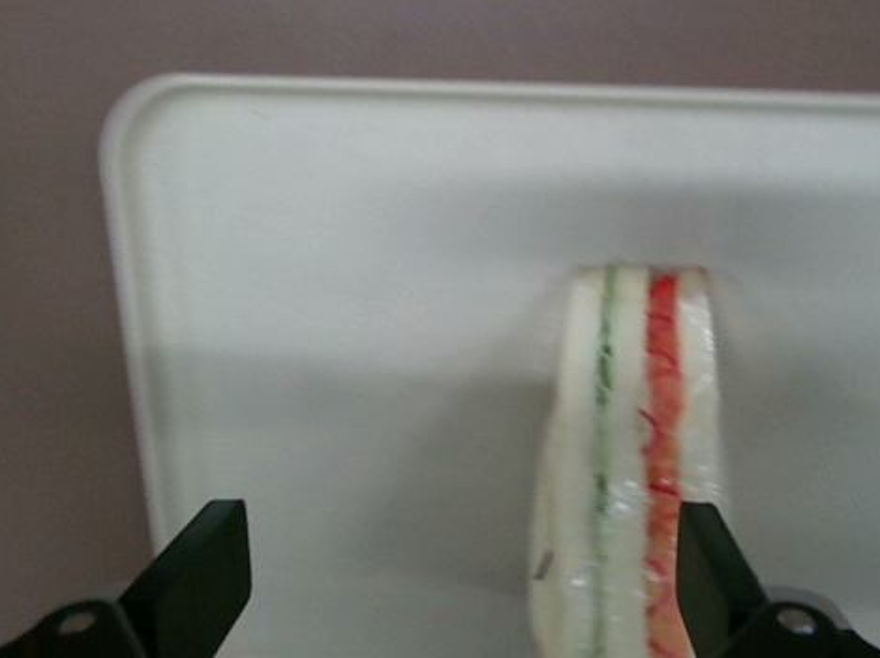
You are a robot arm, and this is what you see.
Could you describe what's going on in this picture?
A wrapped sandwich with green and red layers rests on a pale tray with rounded corners, which sits on a brownish surface. Two dark gripper fingers reach in from the bottom of the view, one of them overlapping the sandwich.
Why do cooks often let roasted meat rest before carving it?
Resting helps the meat hold on to more of its juices when it is cut.
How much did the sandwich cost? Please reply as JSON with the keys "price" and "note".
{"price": null, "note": "The photo doesn't show what the sandwich cost, so I can't tell."}
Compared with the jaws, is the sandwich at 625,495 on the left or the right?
I'd say right.
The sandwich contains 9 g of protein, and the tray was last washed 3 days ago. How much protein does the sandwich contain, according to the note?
9 g
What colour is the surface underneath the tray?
Greyish brown
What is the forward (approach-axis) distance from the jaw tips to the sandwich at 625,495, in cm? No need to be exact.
Still 5 cm.
